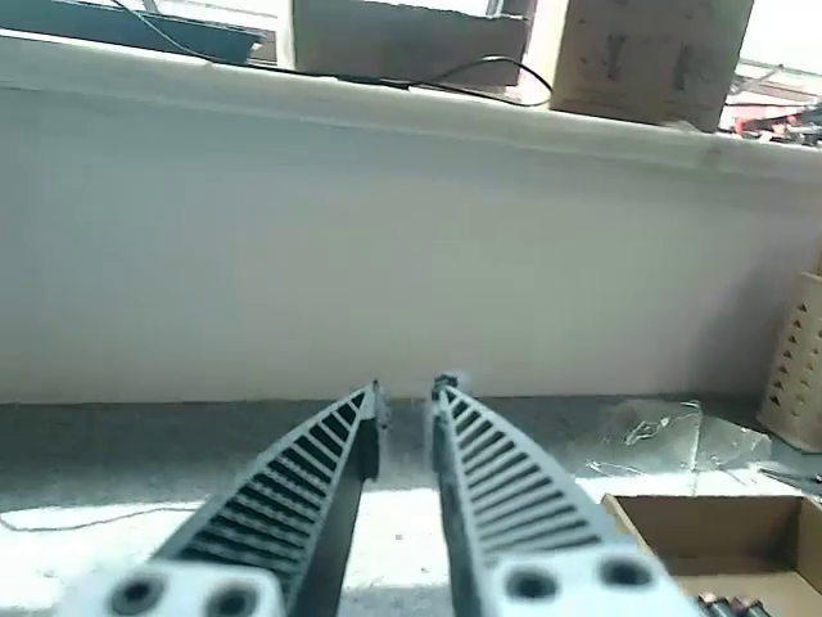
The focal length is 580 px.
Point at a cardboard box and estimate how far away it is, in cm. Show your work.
Pixel: (752, 546)
Endpoints: (711, 591), (712, 496)
Apparent size = √((712 − 711)² + (591 − 496)²) = 95 px
True size ≈ 6.2 cm
Distance = focal length × true size / apparent size = 580 × 6.2 / 95 = 37.9 cm
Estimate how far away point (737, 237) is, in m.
0.584
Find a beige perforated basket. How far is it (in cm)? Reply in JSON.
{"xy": [791, 405], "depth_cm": 55.2}
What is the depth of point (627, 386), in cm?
61.5
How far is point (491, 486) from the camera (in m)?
0.097
